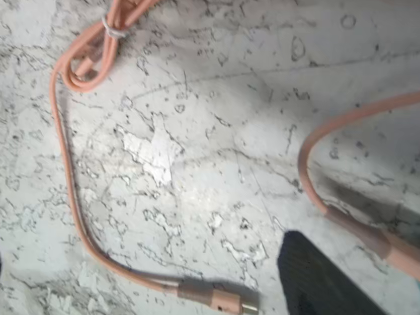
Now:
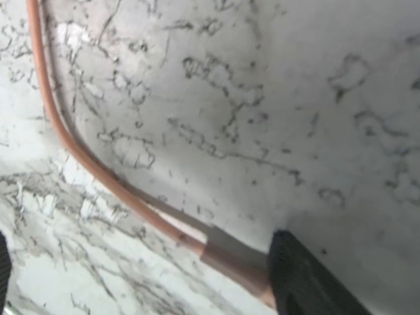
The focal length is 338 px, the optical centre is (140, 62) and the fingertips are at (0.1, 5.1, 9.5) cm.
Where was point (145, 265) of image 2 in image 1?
out of view
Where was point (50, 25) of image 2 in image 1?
[76, 188]
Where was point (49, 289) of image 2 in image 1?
out of view
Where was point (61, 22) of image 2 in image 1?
[82, 187]
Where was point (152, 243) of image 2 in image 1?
out of view
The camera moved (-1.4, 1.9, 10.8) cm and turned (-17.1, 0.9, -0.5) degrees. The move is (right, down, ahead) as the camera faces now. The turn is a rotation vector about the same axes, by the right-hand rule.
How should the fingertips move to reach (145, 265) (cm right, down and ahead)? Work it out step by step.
Same point in image 1: out of view, so can't triangulate
Depth by eye ≈ 12.3 cm
Right of the camera ≈ 0.2 cm
Down from the camera ≈ 6.9 cm
From the fingertips = (right, down, depth) - fingertips = (0.2, 6.9, 12.3) - (0.1, 5.1, 9.5) = (0.1, 1.8, 2.8) cm
Between the fingers? no
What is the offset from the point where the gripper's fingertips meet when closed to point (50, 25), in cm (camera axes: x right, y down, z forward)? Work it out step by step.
Same point in image 1: (76, 188)
Lens distortion: small, but non-square pixels can throw off triangulation
Depth by eye ≈ 10.9 cm
Right of the camera = (x - centre x) * depth / focal length = (50 - 140) * 10.9 / 338 = -2.9 cm
Down from the camera = (y - centre y) * depth / focal length = (25 - 62) * 10.9 / 338 = -1.2 cm
From the fingertips = (right, down, depth) - fingertips = (-2.9, -1.2, 10.9) - (0.1, 5.1, 9.5) = (-3.0, -6.3, 1.4) cm
Between the fingers? no
